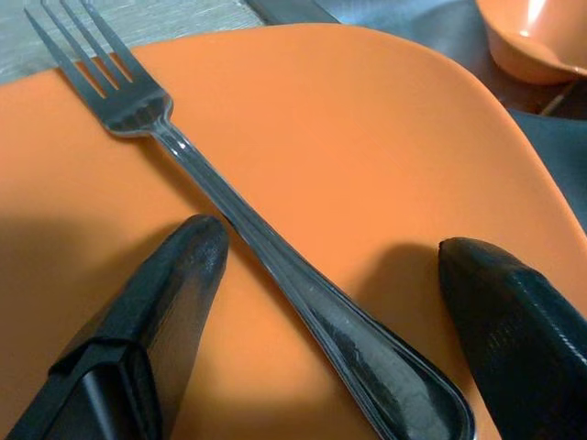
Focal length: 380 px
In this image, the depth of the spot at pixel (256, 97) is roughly 13.0 centimeters.
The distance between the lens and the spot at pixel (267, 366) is 8.9 centimeters.
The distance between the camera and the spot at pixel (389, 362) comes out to 8.5 centimeters.
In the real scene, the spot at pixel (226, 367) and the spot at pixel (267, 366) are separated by 1.0 centimeters, point to point.
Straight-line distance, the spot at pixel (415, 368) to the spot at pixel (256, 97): 9.8 centimeters.
